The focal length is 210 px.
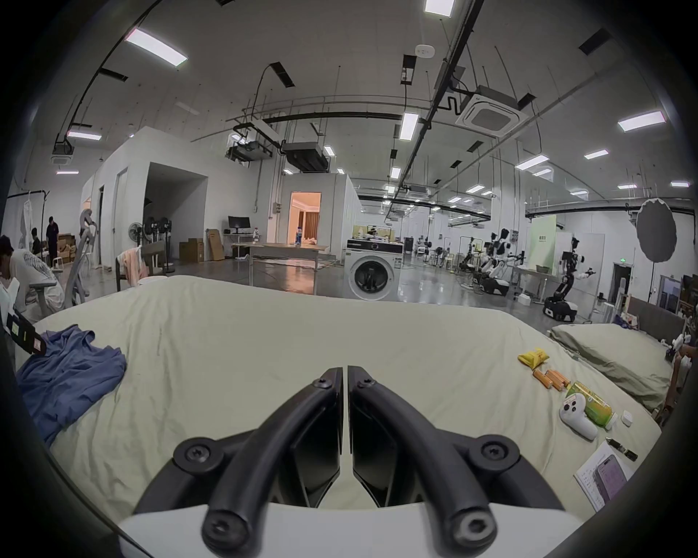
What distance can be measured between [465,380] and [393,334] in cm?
28.1

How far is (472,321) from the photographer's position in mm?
784

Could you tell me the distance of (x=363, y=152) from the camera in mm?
8054

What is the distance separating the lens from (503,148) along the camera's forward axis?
4.914 m

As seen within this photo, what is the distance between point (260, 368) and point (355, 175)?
9360mm

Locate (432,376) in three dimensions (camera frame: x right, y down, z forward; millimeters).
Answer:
(195, 227, 426)

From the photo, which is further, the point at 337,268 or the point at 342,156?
the point at 342,156

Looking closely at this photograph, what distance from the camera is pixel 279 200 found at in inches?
267.85

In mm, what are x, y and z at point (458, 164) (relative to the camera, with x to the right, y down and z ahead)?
(4933, -5236, 7573)

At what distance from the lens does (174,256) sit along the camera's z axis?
4.793 m

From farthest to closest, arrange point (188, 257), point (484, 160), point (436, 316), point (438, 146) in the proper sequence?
1. point (438, 146)
2. point (484, 160)
3. point (188, 257)
4. point (436, 316)

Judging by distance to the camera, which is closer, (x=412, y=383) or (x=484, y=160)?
(x=412, y=383)

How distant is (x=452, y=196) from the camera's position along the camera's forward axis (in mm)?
7549

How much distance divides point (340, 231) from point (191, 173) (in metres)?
5.011

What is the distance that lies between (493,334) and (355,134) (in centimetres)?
884.7

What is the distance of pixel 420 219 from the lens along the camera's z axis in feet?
24.944

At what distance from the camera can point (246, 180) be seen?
5.888 m

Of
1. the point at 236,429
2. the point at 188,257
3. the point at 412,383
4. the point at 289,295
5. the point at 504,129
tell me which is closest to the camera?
the point at 236,429

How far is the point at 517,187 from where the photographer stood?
16.559 ft

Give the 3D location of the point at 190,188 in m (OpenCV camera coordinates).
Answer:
(-4.523, -2.588, 4.365)

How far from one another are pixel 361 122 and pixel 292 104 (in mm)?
2683

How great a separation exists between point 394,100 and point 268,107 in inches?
155.31
